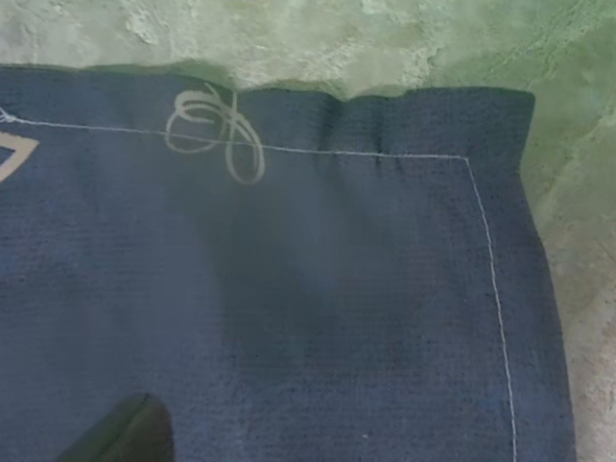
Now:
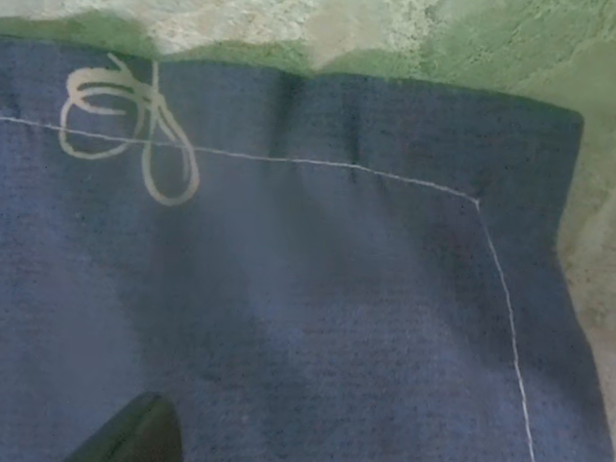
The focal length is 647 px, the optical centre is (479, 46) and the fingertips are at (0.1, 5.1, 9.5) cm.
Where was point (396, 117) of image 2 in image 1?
[411, 113]
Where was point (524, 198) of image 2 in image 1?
[498, 148]
